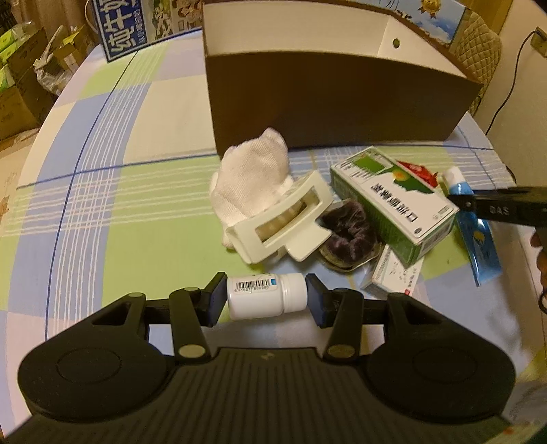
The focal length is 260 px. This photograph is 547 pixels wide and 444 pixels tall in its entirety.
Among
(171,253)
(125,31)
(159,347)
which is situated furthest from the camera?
(125,31)

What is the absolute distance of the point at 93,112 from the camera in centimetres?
29.7

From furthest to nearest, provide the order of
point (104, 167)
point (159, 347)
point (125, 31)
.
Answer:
point (125, 31) > point (104, 167) > point (159, 347)

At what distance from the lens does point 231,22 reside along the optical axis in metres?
0.317

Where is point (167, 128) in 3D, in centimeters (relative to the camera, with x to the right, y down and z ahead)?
(-12.3, -10.8, 28.2)

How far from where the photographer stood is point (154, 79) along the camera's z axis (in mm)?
336

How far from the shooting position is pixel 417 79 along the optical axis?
201mm

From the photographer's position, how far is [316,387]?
4.7cm

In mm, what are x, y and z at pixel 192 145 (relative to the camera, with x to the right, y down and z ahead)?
(-85, -81, 271)

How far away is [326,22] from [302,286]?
43.5 cm

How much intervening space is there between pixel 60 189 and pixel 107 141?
8.7cm

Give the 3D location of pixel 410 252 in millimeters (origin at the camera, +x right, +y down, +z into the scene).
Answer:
(105, 26, 166)

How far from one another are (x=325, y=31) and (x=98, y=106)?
400mm

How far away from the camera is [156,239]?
21.6 centimetres

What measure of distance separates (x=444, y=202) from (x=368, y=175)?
0.236ft

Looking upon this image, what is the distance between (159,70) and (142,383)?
1.461 ft

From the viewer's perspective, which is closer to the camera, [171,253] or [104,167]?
[171,253]

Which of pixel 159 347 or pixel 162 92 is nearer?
pixel 159 347

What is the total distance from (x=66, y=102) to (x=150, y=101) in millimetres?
198

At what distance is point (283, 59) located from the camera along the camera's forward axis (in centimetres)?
17.2

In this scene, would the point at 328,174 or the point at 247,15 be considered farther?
the point at 247,15

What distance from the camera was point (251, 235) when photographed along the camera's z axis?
0.173 meters

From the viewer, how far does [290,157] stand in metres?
0.273
